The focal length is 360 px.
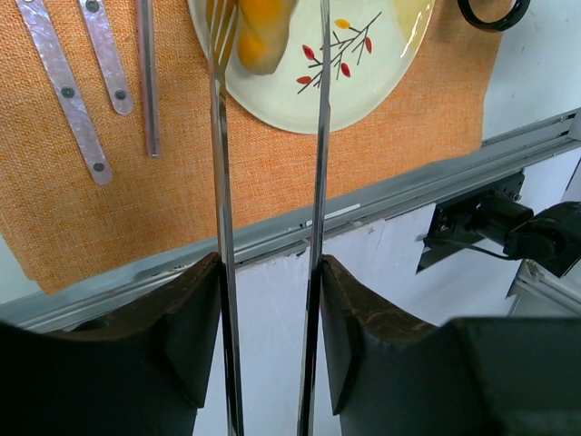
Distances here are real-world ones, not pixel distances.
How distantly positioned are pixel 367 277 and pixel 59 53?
1.282ft

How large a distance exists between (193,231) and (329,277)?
0.184m

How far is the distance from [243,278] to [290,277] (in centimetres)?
5.9

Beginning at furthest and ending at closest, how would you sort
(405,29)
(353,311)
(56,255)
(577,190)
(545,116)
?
(577,190), (545,116), (405,29), (56,255), (353,311)

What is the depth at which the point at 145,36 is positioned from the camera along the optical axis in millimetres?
200

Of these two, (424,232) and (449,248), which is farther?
(449,248)

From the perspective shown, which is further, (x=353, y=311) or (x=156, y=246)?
(x=156, y=246)

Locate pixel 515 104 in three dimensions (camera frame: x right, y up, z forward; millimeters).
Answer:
(304, 153, 463)

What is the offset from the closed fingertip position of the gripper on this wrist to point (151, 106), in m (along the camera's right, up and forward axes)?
(-0.077, 0.088, 0.071)

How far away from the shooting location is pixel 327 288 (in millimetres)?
122

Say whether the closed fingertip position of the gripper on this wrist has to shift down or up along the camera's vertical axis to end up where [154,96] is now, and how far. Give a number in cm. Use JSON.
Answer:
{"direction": "up", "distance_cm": 9.4}

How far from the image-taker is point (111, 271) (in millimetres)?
269

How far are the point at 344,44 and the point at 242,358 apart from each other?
1.092ft

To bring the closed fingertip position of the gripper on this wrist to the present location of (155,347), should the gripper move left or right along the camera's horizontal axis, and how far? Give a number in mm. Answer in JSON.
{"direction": "left", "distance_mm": 22}

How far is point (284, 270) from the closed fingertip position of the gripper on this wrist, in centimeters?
22.4

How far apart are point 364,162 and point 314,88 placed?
0.098 m

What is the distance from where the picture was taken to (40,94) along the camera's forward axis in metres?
0.194

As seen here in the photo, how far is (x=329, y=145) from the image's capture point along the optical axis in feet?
1.041

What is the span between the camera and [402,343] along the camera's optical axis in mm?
46

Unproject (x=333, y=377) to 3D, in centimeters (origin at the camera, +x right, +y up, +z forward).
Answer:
(1.5, -4.8, 11.0)

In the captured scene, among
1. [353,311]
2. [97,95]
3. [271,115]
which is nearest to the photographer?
[353,311]

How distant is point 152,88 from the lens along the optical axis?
21.6 centimetres

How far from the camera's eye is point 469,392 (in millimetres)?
35

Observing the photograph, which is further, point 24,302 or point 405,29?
point 405,29

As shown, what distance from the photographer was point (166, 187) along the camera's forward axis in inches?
10.14

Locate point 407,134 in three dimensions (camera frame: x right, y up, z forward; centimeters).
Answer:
(12.6, 8.8, 36.3)

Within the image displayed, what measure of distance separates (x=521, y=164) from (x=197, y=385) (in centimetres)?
60.2
